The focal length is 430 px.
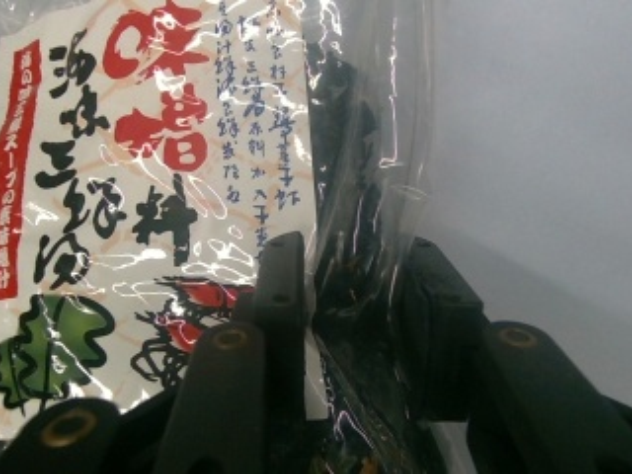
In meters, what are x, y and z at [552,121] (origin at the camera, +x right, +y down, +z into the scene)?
(0.065, -0.032, 0.119)

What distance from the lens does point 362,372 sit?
0.251ft

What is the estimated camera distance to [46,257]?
0.111 m

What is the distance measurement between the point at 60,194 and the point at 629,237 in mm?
150

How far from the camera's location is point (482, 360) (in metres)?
0.065

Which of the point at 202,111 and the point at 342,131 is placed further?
the point at 202,111

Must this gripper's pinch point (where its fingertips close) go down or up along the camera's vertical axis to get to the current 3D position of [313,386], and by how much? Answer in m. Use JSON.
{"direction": "down", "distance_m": 0.020}

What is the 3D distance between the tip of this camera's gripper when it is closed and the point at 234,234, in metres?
0.029

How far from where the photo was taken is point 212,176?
107mm

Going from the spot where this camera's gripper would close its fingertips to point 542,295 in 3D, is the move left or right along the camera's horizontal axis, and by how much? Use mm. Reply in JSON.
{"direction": "right", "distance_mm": 52}

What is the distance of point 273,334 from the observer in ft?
0.225

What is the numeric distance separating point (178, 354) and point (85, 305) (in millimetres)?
28

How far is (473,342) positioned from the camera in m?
0.070

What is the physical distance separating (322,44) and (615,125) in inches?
3.26

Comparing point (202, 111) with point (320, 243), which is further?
point (202, 111)

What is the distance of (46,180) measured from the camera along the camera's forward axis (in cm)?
11.8

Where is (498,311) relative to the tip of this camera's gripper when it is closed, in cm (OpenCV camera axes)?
(4.1, 1.3, 0.1)

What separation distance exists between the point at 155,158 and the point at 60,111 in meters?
0.038

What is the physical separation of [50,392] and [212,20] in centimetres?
10.4

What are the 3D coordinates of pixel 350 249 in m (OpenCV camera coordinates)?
(0.007, 0.002, 0.082)

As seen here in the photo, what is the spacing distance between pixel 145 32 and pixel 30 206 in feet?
0.191

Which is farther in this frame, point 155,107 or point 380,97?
point 155,107

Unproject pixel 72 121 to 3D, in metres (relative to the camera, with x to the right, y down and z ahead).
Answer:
(-0.069, -0.033, 0.120)

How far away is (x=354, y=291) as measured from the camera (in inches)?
3.15

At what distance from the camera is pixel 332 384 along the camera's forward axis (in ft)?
0.248
